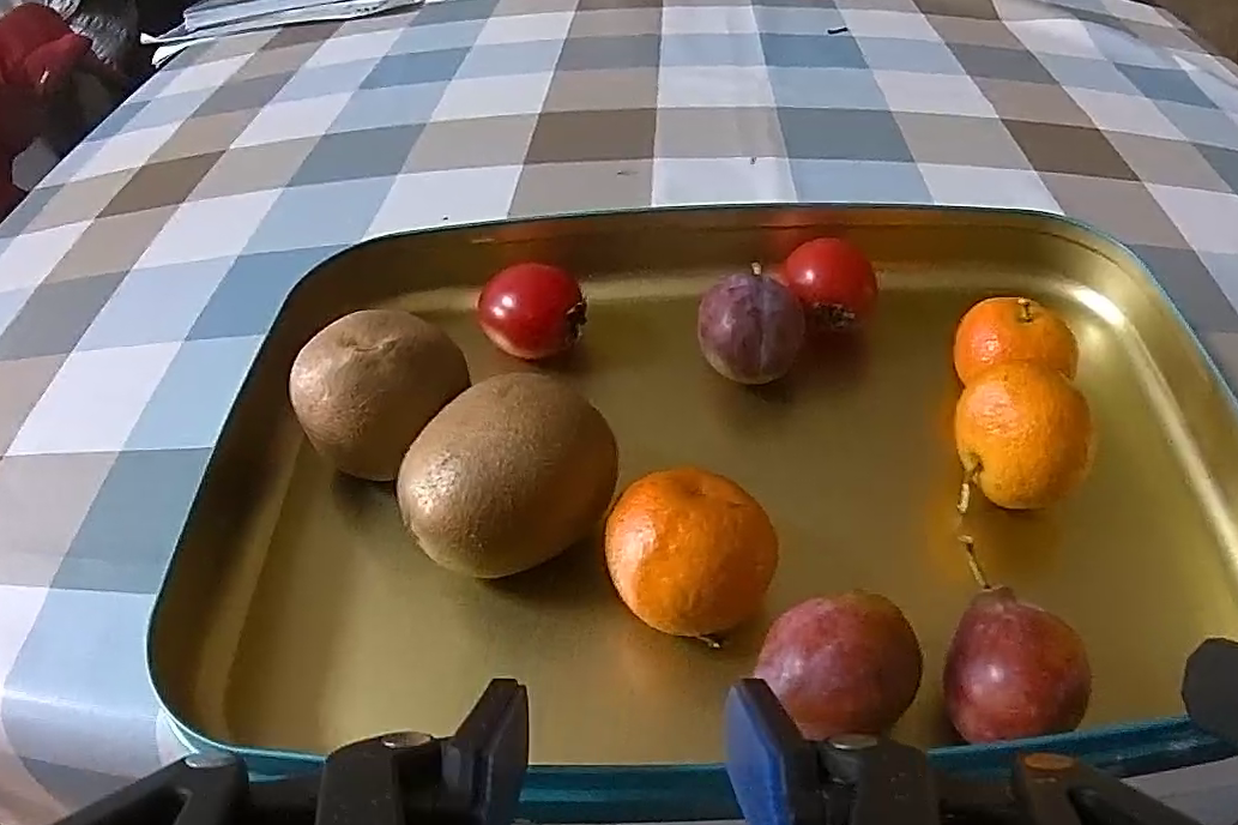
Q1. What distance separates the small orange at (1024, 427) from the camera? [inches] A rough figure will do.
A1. 9 inches

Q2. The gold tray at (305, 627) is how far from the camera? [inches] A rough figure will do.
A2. 9 inches

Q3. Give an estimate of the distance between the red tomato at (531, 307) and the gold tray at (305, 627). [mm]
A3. 128 millimetres

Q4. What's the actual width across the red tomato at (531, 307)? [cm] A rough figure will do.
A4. 4 centimetres

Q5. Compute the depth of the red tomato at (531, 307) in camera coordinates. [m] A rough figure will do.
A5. 0.29 metres

